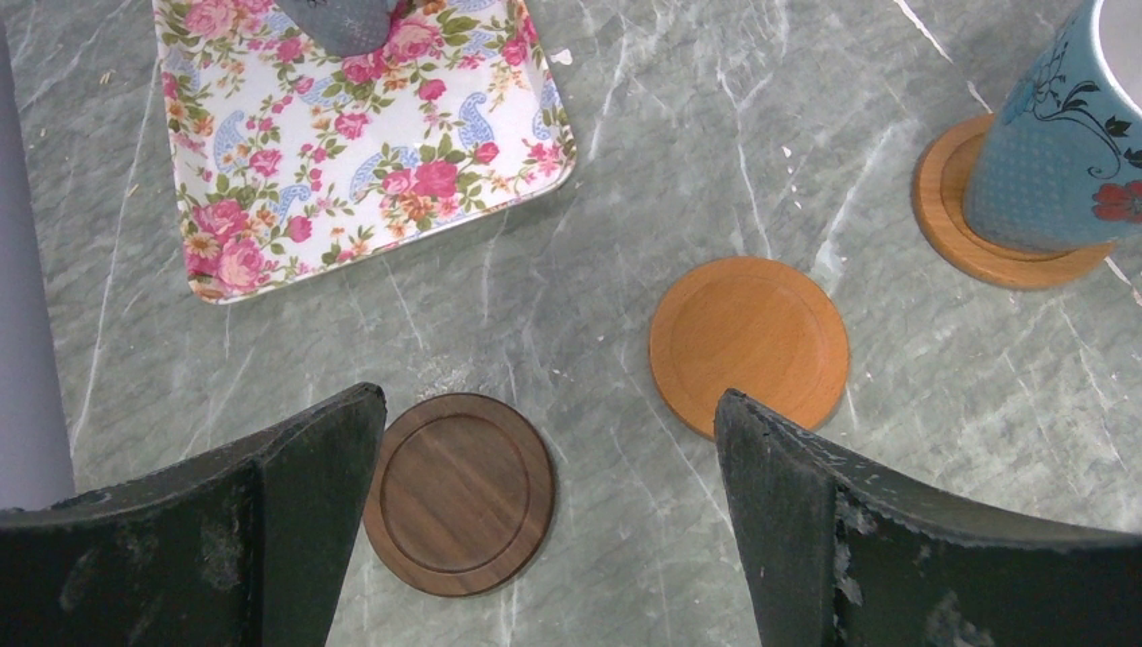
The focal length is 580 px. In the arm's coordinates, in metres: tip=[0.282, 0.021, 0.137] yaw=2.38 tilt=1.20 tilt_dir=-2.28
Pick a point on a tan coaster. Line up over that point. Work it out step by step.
Tan coaster: at (748, 326)
Spot straight below the gripper: (592, 447)
Offset right in the image ≈ 0.073 m
Offset up in the image ≈ 0.053 m
Image right, in the arm's axes = (cos(yaw), sin(yaw)) = (cos(2.38), sin(2.38)) = (-0.724, 0.690)
Image up, in the arm's axes = (-sin(yaw), cos(yaw)) = (-0.690, -0.724)
Move = offset right × image right + offset up × image up = 0.073 × (-0.724, 0.690) + 0.053 × (-0.690, -0.724) = (-0.089, 0.012) m
New position = tip + move = (0.282, 0.021) + (-0.089, 0.012) = (0.193, 0.033) m
Length of the move = √((-0.089)² + 0.012²) = 0.090 m
Lined up to begin with (within 0.02 m)? 0.090 ≥ 0.02, so no
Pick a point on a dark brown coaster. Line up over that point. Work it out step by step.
Dark brown coaster: at (462, 492)
Spot straight below the gripper: (592, 447)
Offset right in the image ≈ -0.059 m
Offset up in the image ≈ -0.021 m
Image right, in the arm's axes = (cos(yaw), sin(yaw)) = (cos(2.38), sin(2.38)) = (-0.724, 0.690)
Image up, in the arm's axes = (-sin(yaw), cos(yaw)) = (-0.690, -0.724)
Move = offset right × image right + offset up × image up = -0.059 × (-0.724, 0.690) + (-0.021) × (-0.690, -0.724) = (0.057, -0.026) m
New position = tip + move = (0.282, 0.021) + (0.057, -0.026) = (0.339, -0.005) m
Length of the move = √(0.057² + (-0.026)²) = 0.063 m
Lined up to begin with (within 0.02 m)? 0.063 ≥ 0.02, so no
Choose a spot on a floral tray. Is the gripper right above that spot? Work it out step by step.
Floral tray: at (350, 154)
Spot straight below the gripper: (592, 447)
Offset right in the image ≈ -0.134 m
Offset up in the image ≈ 0.160 m
Image right, in the arm's axes = (cos(yaw), sin(yaw)) = (cos(2.38), sin(2.38)) = (-0.724, 0.690)
Image up, in the arm's axes = (-sin(yaw), cos(yaw)) = (-0.690, -0.724)
Move = offset right × image right + offset up × image up = -0.134 × (-0.724, 0.690) + 0.160 × (-0.690, -0.724) = (-0.013, -0.208) m
New position = tip + move = (0.282, 0.021) + (-0.013, -0.208) = (0.269, -0.187) m
Length of the move = √((-0.013)² + (-0.208)²) = 0.208 m
Lined up (within 0.02 m)? 0.208 ≥ 0.02, so no
